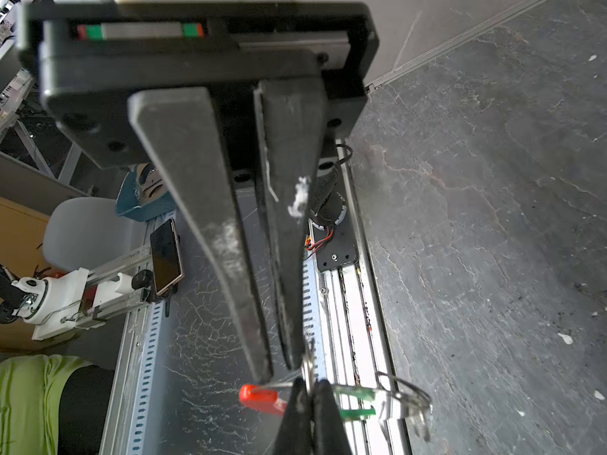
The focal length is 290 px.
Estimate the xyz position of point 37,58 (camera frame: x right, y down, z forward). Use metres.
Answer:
(-0.068, -0.041, 0.076)

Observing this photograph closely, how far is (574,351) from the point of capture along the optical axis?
0.295 m

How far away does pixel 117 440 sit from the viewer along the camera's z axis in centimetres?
55.5

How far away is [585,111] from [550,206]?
0.144m

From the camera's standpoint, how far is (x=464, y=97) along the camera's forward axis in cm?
47.6

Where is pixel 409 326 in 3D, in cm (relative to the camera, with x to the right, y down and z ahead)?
(14.4, 12.7, 38.4)

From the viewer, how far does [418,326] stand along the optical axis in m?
0.378

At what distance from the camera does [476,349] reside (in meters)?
0.337

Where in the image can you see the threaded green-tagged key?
[358,392]

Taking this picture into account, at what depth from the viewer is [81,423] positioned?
654mm

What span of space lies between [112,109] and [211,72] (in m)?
0.028

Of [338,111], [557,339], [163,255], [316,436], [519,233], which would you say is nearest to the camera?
[316,436]

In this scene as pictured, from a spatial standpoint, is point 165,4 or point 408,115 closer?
point 165,4

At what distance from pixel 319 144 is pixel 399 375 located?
36.6 centimetres

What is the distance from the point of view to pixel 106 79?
2.95 inches

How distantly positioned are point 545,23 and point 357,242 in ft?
1.506

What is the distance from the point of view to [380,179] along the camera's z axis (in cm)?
49.6

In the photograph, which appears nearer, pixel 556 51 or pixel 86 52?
pixel 86 52
